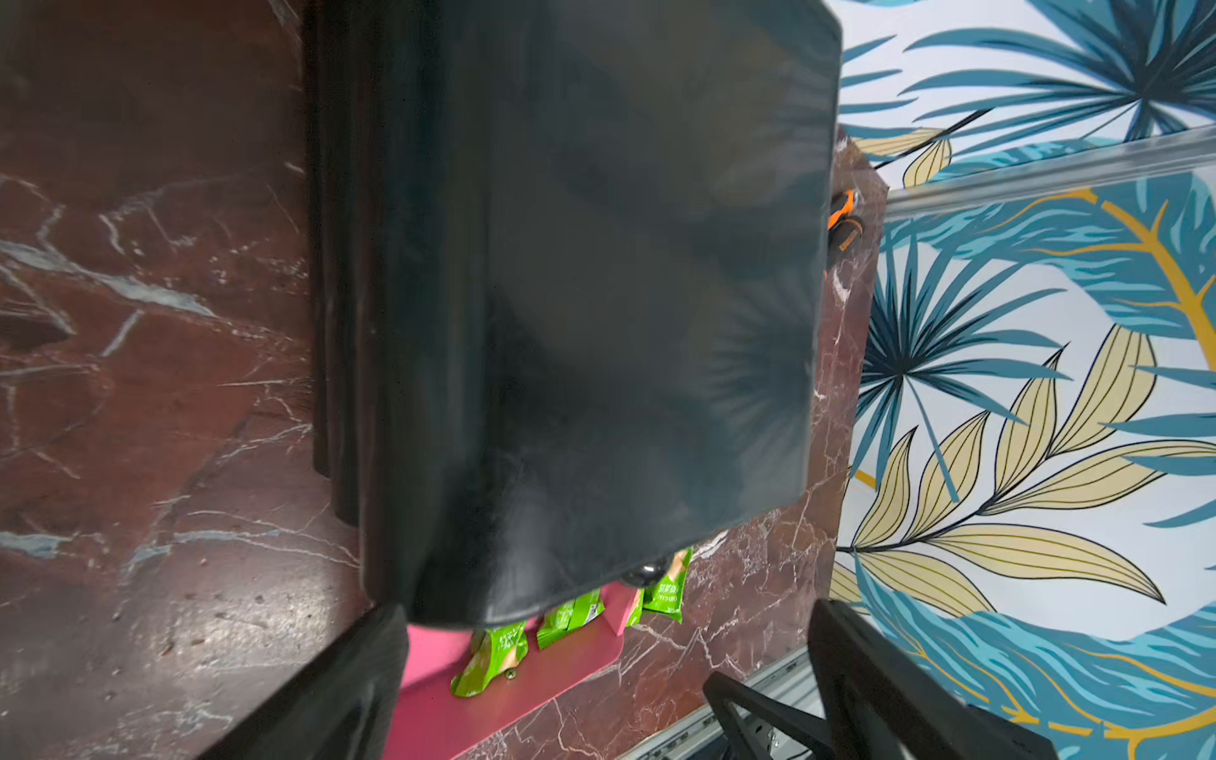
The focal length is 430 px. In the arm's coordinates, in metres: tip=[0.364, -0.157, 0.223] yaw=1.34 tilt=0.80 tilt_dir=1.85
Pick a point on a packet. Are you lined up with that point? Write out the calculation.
Packet: at (500, 650)
Going straight down, the gripper lands at: (552, 579)
Error right in the image ≈ 0.052 m, after correcting for the viewing angle (in raw pixels, the point is left of the landing spot)
Error up in the image ≈ -0.119 m
Image right, in the arm's axes = (cos(yaw), sin(yaw)) = (cos(1.34), sin(1.34)) = (0.229, 0.973)
Image up, in the arm's axes = (-sin(yaw), cos(yaw)) = (-0.973, 0.229)
Move = error right · image right + error up · image up = 0.052 · (0.229, 0.973) + (-0.119) · (-0.973, 0.229) = (0.128, 0.023) m
Target = tip + move = (0.364, -0.157) + (0.128, 0.023) = (0.492, -0.134) m
Distance to move = √(0.128² + 0.023²) = 0.130 m
Lined up (within 0.02 m)? 0.130 ≥ 0.02, so no
